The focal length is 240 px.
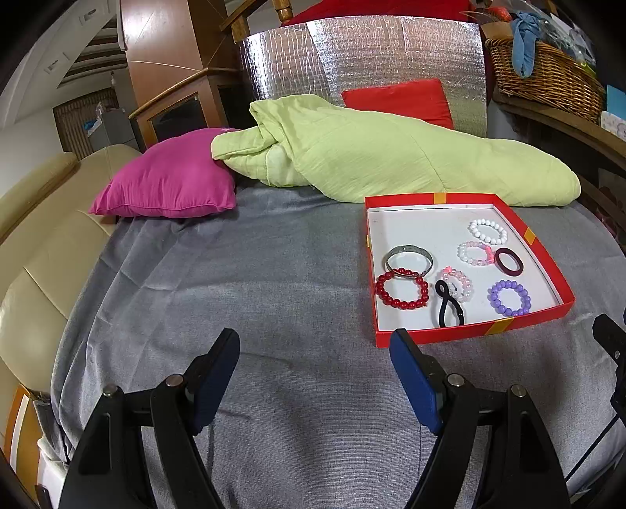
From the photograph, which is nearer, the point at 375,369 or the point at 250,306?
the point at 375,369

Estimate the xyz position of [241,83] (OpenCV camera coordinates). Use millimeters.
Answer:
(-312, -810, 785)

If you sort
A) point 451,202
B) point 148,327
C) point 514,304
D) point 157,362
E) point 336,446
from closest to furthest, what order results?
point 336,446 → point 514,304 → point 157,362 → point 148,327 → point 451,202

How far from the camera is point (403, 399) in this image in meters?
0.184

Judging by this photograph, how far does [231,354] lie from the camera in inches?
3.89

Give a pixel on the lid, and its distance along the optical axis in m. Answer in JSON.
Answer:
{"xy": [466, 331], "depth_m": 0.196}

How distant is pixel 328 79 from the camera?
745mm

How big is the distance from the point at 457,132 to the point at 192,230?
0.656 metres

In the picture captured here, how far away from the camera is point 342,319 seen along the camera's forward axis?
26.7cm

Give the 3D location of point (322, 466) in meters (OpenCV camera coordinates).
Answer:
(0.009, 0.167, 0.152)

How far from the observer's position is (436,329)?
199 mm

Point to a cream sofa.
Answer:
[35,243]

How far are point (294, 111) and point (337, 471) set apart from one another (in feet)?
1.961

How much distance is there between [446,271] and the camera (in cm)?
26.9

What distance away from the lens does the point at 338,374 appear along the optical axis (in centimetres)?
21.7

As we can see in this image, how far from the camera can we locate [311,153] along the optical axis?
40.2cm

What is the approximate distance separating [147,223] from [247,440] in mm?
540

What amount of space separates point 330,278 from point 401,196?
204 mm

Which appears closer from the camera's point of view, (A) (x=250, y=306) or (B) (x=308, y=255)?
(A) (x=250, y=306)
